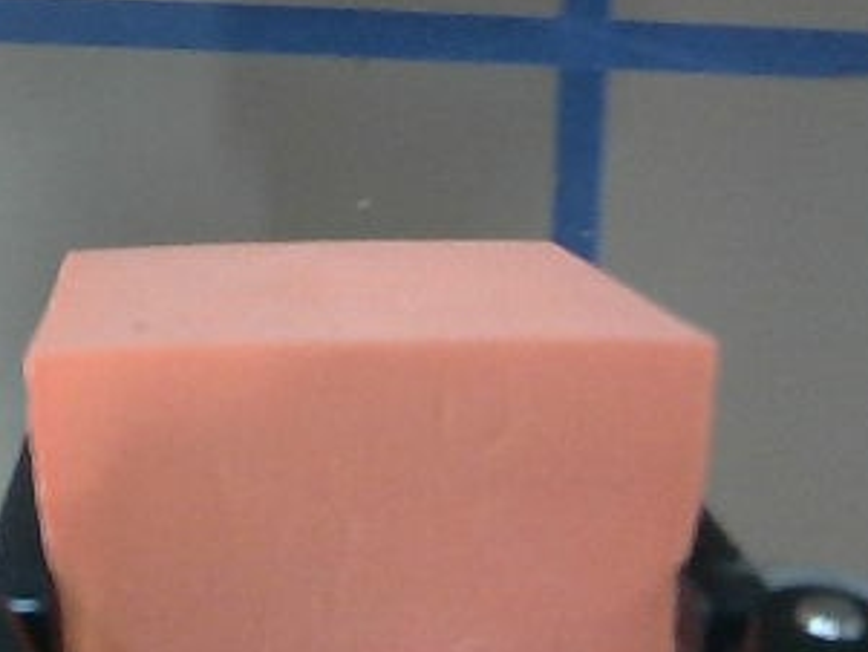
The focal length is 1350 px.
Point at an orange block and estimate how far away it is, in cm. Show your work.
Location: (370, 491)
Edge pixels: (50, 553), (684, 553)
Apparent size = 684 − 50 = 634 px
Physical size ≈ 5.7 cm
Distance from the camera = focal length × physical size ÷ apparent size = 1350 × 5.7 ÷ 634 = 12.1 cm
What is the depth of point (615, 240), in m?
0.28
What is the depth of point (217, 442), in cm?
11.8
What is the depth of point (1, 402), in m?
0.28
